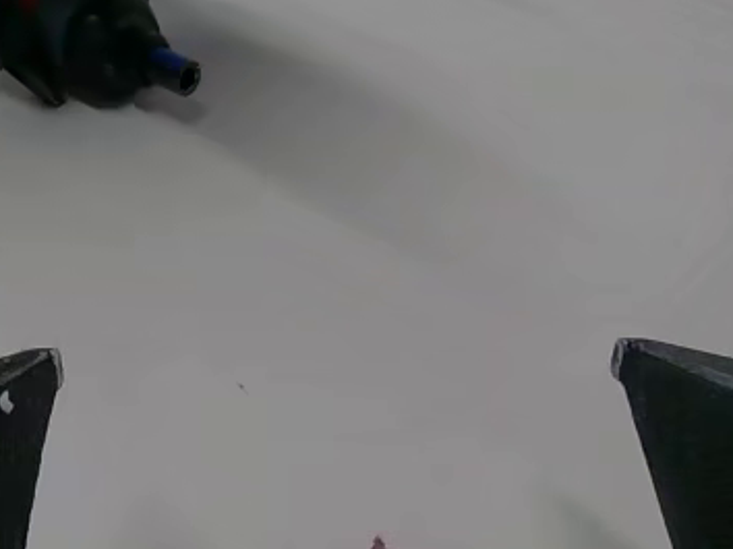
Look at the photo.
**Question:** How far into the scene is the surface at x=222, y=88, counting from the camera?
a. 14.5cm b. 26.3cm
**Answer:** b

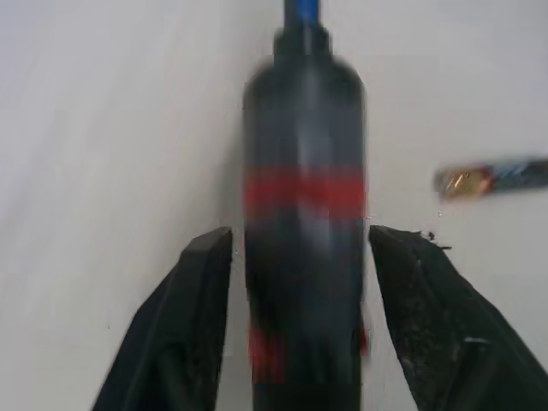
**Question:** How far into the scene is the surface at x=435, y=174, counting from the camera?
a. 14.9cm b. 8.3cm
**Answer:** a

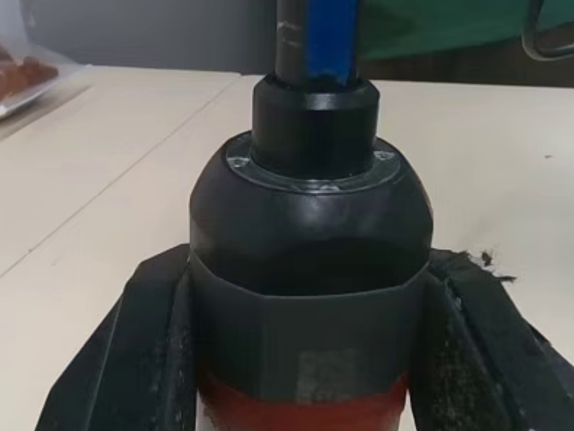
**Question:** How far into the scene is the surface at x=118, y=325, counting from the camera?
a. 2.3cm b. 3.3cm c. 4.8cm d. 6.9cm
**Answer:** d

